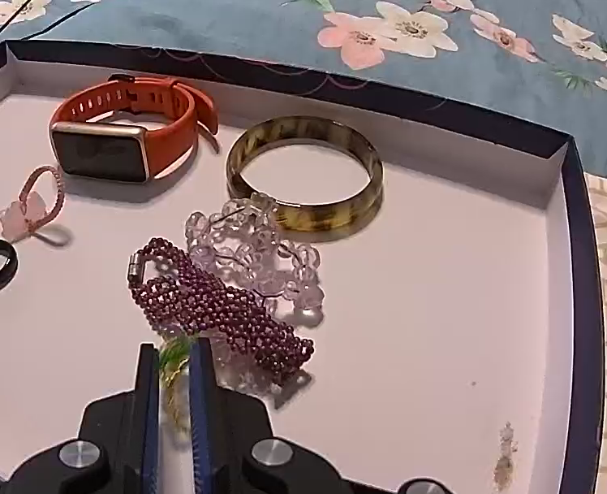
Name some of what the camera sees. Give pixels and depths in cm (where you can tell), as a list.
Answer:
- orange smartwatch (131, 133): 17.7 cm
- tortoiseshell bangle (305, 178)
- purple bead bracelet (216, 308)

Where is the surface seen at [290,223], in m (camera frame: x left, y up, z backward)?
(0.004, 0.008, -0.178)

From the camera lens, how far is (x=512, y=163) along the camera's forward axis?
197 mm

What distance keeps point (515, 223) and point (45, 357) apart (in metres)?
0.182

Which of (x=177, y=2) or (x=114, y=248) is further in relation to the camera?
(x=177, y=2)

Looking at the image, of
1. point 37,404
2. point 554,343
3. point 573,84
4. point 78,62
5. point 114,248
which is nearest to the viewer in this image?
point 37,404

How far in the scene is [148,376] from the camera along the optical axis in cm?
10.2

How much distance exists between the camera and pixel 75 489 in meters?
0.066

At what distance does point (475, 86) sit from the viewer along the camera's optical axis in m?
0.397

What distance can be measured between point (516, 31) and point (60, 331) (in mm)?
604

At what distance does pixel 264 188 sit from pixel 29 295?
0.098 meters

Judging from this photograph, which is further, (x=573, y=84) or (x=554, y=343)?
(x=573, y=84)

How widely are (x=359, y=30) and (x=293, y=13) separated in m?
0.063

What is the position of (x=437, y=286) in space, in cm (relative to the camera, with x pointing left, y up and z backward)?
(-4.7, -1.3, -16.9)

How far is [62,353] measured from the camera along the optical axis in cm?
14.2

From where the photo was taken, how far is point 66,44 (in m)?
0.230

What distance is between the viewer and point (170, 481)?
0.394ft

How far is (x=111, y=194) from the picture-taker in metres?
0.190
